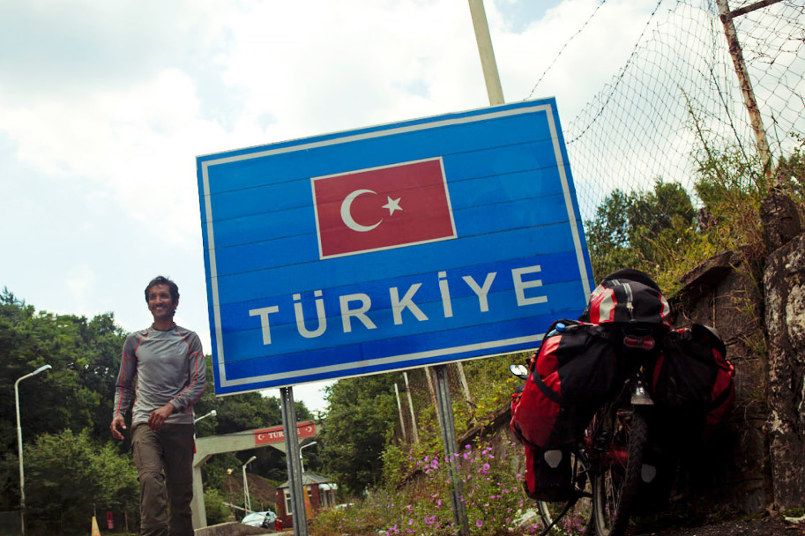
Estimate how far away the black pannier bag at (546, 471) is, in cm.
416.8
